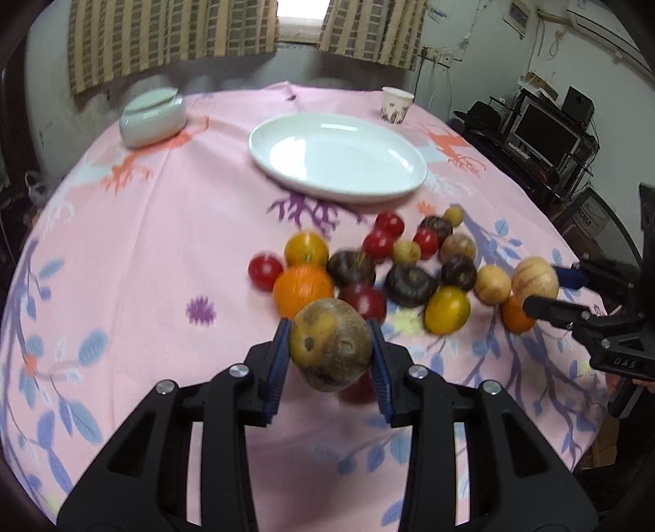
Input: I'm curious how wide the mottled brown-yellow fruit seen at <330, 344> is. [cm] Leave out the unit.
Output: 3.5
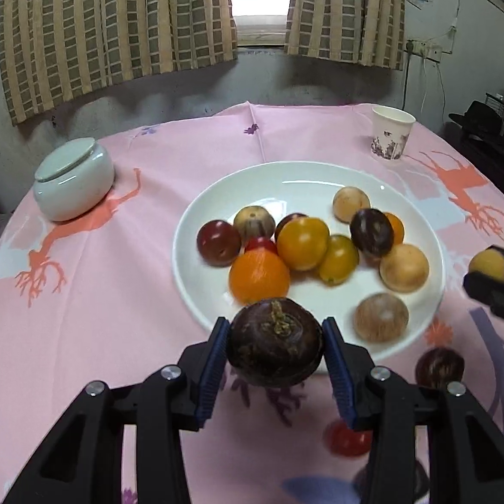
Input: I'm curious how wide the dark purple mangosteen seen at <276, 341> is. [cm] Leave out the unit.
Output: 3.9
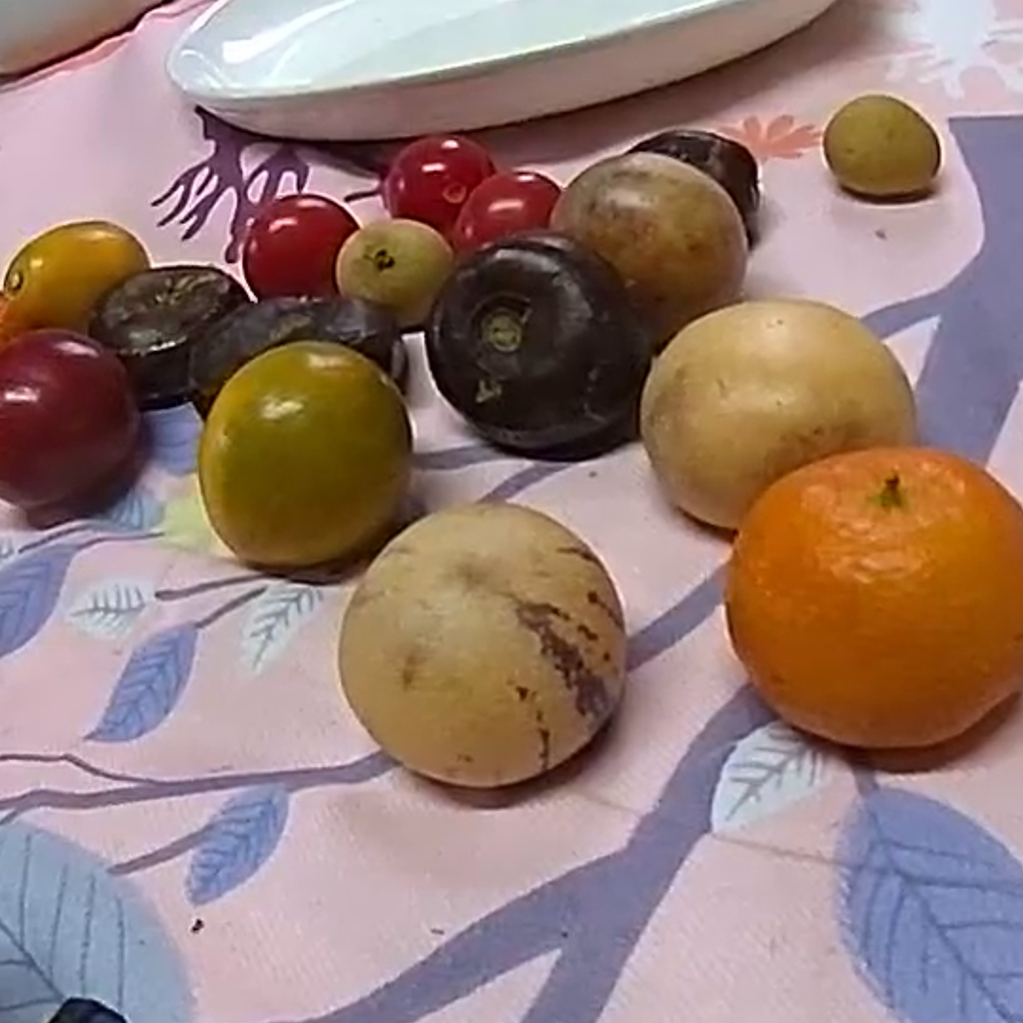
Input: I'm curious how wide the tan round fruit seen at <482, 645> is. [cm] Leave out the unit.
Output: 4.0
